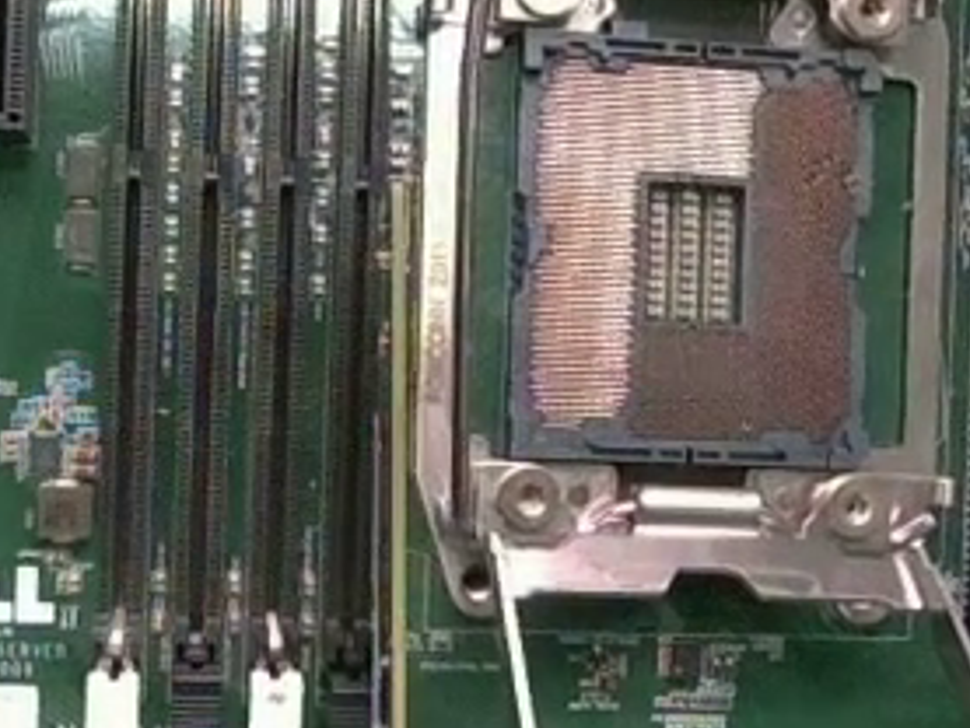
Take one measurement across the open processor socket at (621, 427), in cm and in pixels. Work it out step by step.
Actual size: about 7.8 cm
Edge pixels: (415, 459), (944, 378)
Apparent size = sqrt((944 - 415)^2 + (459 - 378)^2) = 535 px
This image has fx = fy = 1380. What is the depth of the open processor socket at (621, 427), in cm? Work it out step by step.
Depth = focal length * actual size / apparent size = 1380 * 7.8 / 535 = 20.1 cm
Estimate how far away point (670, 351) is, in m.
0.193
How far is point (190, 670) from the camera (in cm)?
17.3
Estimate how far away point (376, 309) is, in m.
0.188
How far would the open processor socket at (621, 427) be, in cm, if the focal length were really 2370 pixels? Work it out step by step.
Depth = focal length * actual size / apparent size = 2370 * 7.8 / 535 = 34.6 cm
